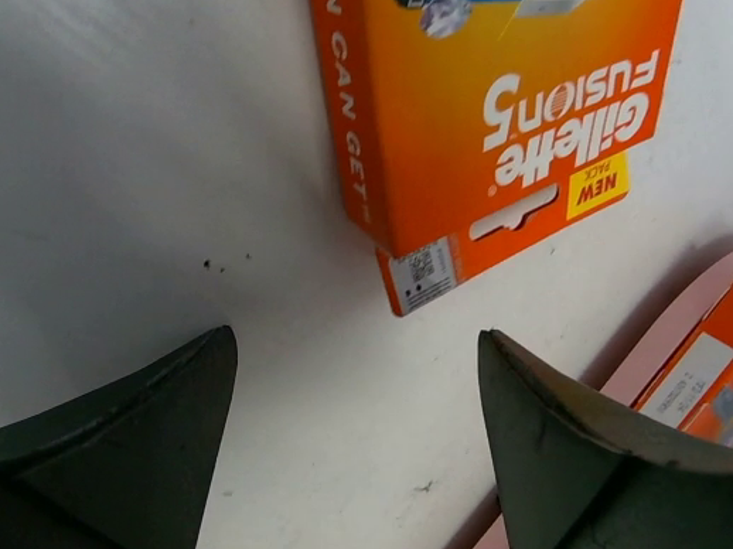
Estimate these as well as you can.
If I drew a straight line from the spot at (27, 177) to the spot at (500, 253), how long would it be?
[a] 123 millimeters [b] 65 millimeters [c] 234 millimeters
[a] 123 millimeters
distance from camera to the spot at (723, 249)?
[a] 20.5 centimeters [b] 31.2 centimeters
[b] 31.2 centimeters
